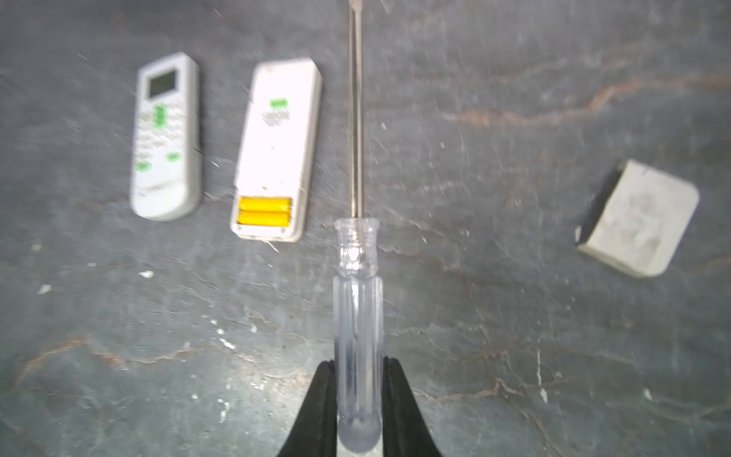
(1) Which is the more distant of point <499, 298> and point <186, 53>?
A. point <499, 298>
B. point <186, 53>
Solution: B
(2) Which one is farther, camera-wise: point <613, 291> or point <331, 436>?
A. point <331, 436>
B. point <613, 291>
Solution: B
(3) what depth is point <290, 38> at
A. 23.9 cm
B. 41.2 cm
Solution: A
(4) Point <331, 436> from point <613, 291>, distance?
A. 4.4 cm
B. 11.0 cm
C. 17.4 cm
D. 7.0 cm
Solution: C
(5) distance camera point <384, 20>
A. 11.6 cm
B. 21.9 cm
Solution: B
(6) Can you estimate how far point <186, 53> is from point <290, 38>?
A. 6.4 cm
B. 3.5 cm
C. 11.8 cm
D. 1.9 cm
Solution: C
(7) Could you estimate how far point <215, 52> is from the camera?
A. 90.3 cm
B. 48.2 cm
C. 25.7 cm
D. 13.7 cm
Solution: C
